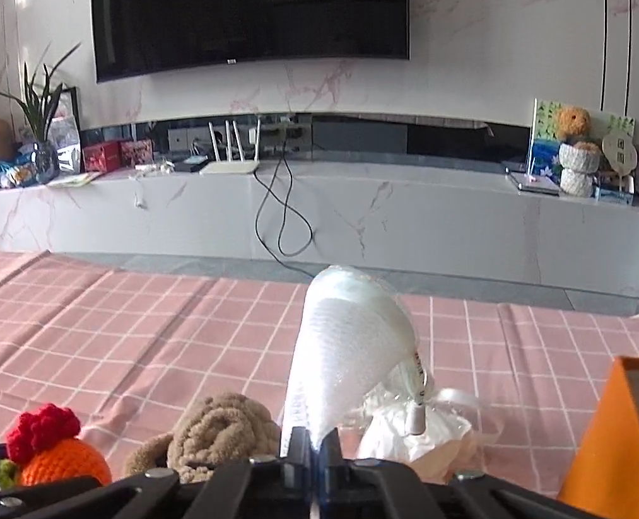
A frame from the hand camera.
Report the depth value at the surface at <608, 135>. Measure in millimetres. 1392
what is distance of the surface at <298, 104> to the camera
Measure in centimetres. 167.7
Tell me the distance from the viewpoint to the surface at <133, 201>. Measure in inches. 65.7
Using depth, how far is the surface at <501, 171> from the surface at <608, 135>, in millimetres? 427
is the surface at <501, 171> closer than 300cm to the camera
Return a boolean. True
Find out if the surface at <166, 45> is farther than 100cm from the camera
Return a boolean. True
